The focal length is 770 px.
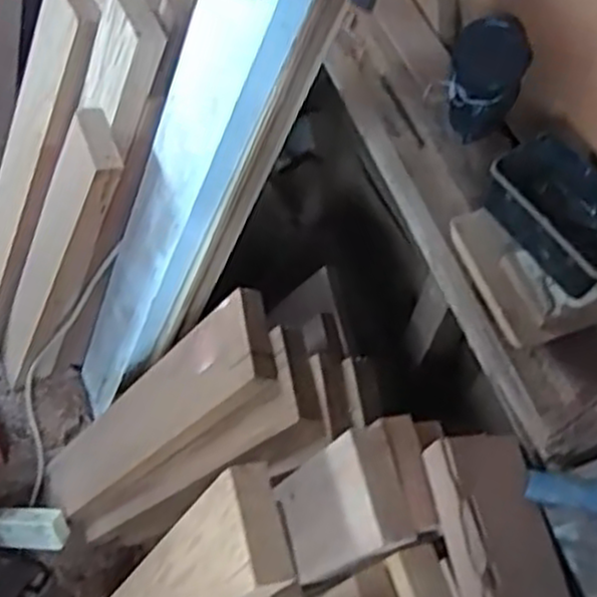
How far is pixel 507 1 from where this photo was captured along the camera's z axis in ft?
2.54

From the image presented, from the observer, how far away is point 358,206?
3.930ft

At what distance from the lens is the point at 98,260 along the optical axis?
1.15m

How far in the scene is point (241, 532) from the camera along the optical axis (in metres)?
0.63

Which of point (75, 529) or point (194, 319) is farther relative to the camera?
point (75, 529)

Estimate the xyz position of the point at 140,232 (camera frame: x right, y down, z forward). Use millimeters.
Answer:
(-213, -90, 1035)

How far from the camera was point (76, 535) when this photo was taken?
1262 millimetres

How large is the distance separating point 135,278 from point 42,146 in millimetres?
222

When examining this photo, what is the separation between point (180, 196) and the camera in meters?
0.92

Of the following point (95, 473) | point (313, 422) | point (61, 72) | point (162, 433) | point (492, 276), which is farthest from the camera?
point (95, 473)

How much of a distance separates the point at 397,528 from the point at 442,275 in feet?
0.86

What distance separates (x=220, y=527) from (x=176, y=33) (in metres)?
0.58

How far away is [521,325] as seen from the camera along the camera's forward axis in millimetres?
705

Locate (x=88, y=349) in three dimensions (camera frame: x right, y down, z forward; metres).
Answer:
(-0.384, 0.094, 1.388)

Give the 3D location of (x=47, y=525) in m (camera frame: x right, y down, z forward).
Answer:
(-0.404, 0.365, 1.209)

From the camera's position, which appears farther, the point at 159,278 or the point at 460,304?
the point at 159,278

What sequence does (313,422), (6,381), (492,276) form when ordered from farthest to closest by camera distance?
(6,381) → (313,422) → (492,276)

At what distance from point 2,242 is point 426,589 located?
932 mm

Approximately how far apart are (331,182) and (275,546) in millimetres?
717

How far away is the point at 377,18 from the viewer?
884 millimetres

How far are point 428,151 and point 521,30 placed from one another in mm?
142

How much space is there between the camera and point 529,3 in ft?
2.44

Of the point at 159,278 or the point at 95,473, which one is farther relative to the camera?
the point at 95,473
